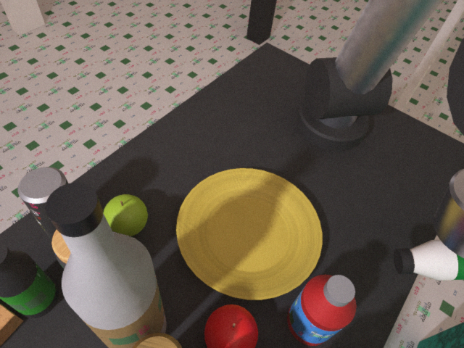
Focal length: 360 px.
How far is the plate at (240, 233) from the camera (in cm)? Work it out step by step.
Physical size ≈ 21.5 cm
Edges: (177, 233), (321, 233)
Size in the image = 321 - 177 = 144 px
Depth = focal length × physical size / size in the image = 360 × 21.5 / 144 = 53.8 cm
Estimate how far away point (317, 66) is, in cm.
60.8
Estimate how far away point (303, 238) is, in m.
0.540
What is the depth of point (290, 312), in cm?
46.5
